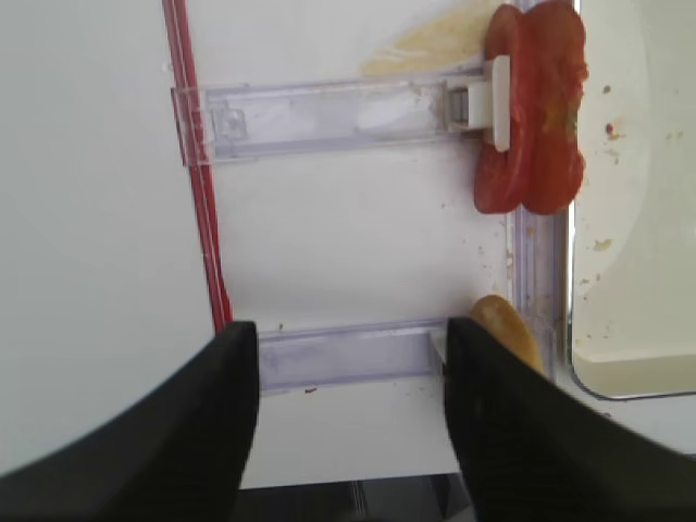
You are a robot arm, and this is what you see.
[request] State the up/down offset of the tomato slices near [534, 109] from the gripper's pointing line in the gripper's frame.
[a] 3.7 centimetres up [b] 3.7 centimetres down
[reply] [a] 3.7 centimetres up
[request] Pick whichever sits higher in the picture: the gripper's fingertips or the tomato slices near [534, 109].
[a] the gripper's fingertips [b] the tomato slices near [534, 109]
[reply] [b] the tomato slices near [534, 109]
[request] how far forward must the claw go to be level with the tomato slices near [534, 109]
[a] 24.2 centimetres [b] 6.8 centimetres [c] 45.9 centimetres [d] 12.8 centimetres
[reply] [d] 12.8 centimetres
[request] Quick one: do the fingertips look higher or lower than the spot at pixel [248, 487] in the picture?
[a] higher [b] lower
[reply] [a] higher
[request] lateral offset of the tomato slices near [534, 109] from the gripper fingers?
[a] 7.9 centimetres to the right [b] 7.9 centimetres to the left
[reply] [a] 7.9 centimetres to the right
